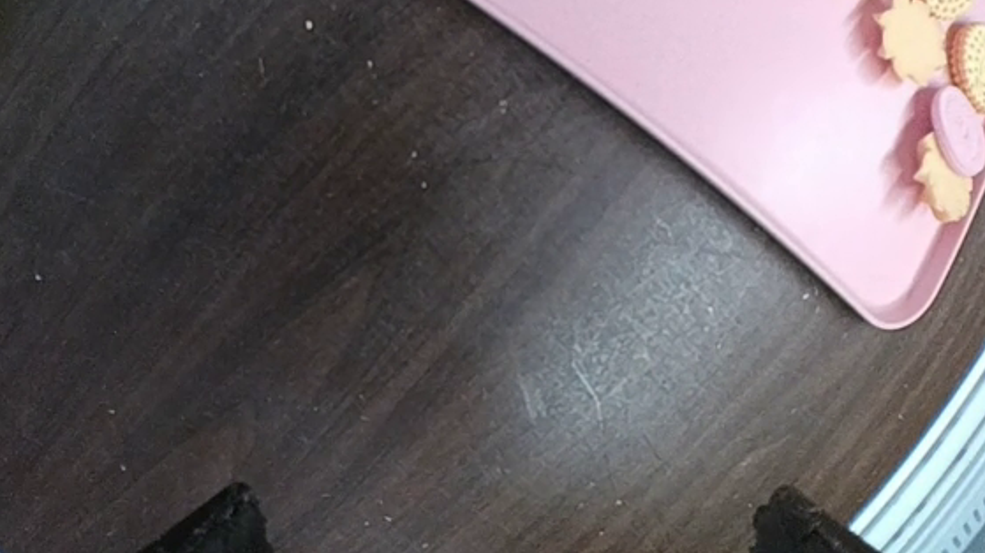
- Which way, right or left, should you tell someone standing in front of the camera and facing it to turn so the pink round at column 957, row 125 is straight ahead?
a: left
b: right
- a: left
- Does the right side of the frame lie nearer to the pink round than the left side does?
a: yes
b: no
- a: yes
